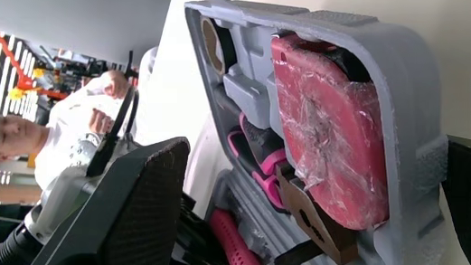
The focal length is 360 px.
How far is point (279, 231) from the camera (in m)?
0.200
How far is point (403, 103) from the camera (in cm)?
7.2
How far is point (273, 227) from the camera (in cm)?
20.7
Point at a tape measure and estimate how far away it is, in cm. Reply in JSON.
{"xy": [333, 137], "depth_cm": 9.8}
